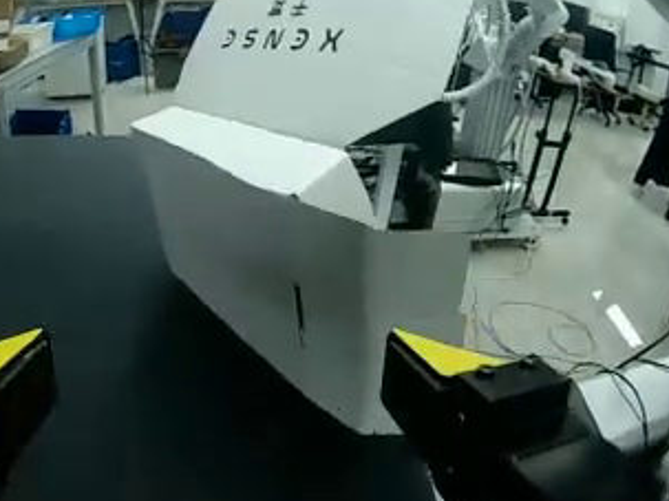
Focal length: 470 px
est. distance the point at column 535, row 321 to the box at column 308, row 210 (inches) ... 64.8
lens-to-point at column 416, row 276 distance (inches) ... 7.5
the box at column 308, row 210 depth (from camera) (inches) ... 7.7
